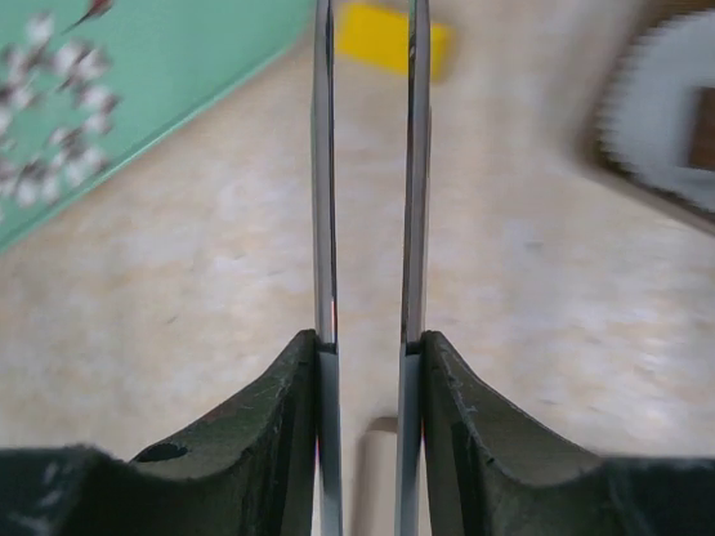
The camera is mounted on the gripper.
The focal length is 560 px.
more distant: the spot at pixel [246, 445] or the spot at pixel [380, 375]: spot at pixel [380, 375]
the spot at pixel [166, 391] vs the spot at pixel [528, 129] closest: spot at pixel [528, 129]
measured depth of the spot at pixel [711, 250] (mm): 253
3D distance between the spot at pixel [246, 445] and the spot at pixel [166, 391] (mm): 314
depth to the spot at pixel [590, 396] (mm): 283
the spot at pixel [278, 129] distance from viewpoint (mm): 309
